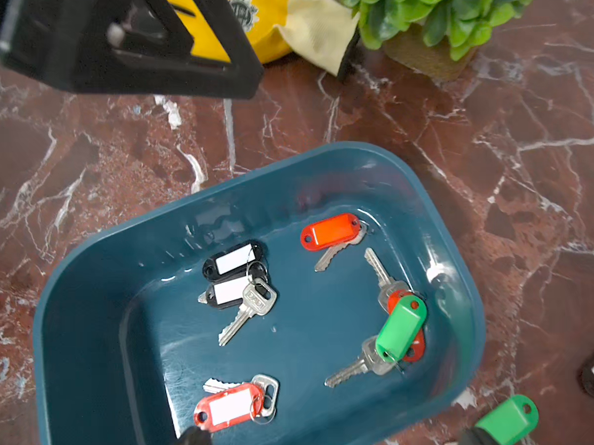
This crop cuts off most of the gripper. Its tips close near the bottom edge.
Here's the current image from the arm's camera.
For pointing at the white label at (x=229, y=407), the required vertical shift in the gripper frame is down.
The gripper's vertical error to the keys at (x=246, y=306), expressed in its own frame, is 0.059 meters down.
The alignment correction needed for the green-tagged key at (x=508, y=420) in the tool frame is 0.117 meters right and 0.108 meters down.
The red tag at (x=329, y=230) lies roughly 0.184 meters from the fingertips.
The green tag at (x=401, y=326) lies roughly 0.151 meters from the fingertips.
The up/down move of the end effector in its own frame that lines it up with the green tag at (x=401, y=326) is 0.064 meters down.
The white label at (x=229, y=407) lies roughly 0.158 meters from the fingertips.
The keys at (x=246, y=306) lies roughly 0.170 meters from the fingertips.
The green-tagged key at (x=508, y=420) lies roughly 0.184 meters from the fingertips.
